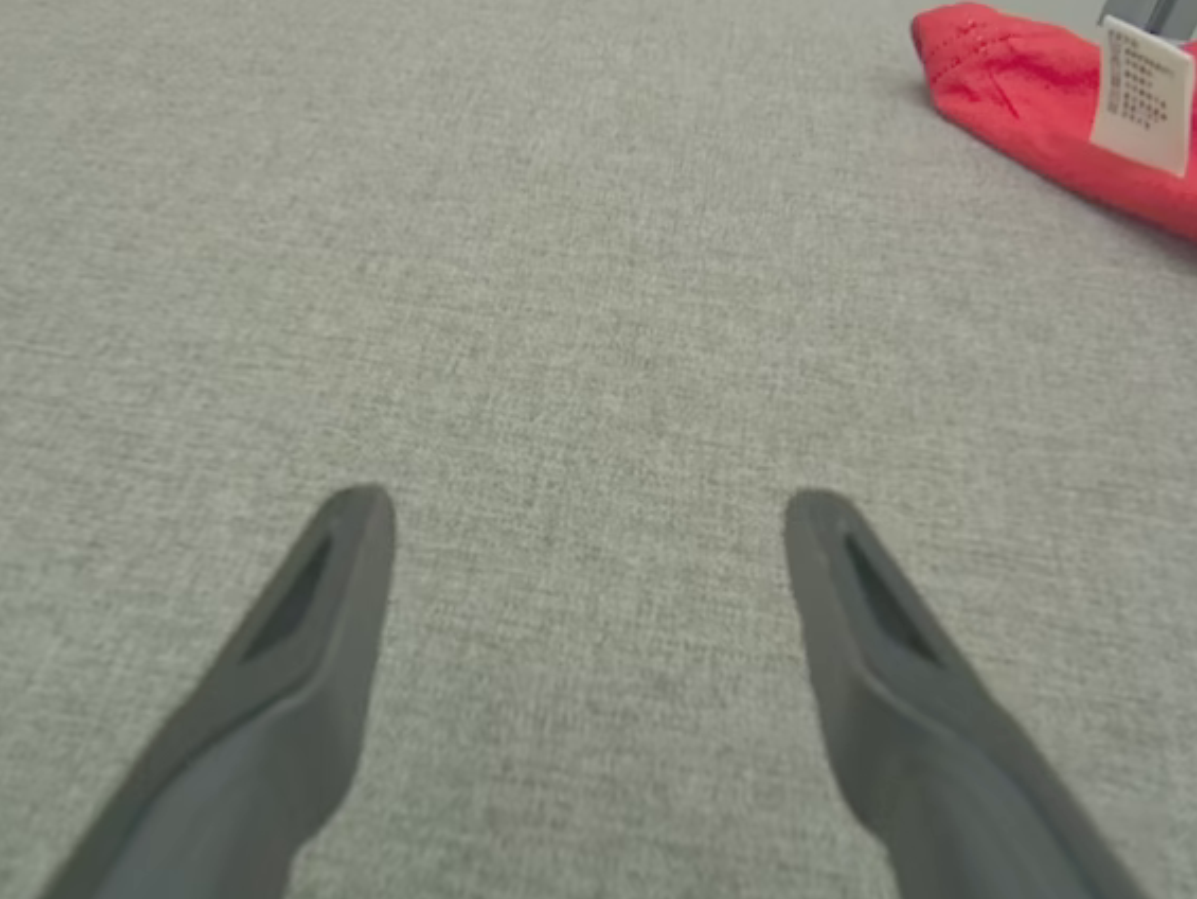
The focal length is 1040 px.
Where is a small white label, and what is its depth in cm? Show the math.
Pixel: (1147, 68)
Opposite edges: (1138, 162), (1151, 34)
Span in pixels = sqrt((1151 - 1138)^2 + (162 - 34)^2) = 129 px
Real span: about 2.8 cm
Distance = focal length * real span / span in pixels = 1040 * 2.8 / 129 = 22.6 cm
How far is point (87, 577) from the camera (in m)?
0.149
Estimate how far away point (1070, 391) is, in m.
0.194
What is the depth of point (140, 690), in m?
0.138
